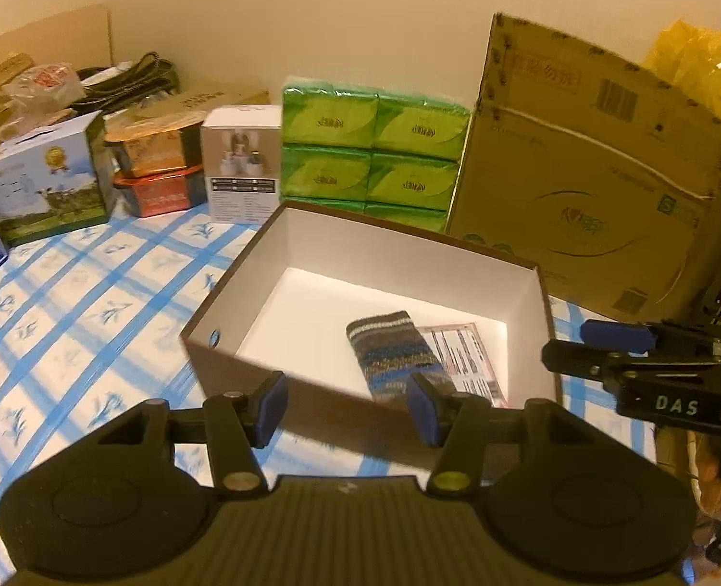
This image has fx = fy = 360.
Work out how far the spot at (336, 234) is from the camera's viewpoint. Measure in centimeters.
46.4 centimeters

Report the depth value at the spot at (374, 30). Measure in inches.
31.5 inches

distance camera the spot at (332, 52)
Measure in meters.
0.878 meters

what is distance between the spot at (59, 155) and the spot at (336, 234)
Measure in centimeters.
52.6 centimeters

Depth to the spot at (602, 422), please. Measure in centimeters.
38.0 centimeters

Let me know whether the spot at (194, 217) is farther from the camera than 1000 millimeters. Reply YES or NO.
NO

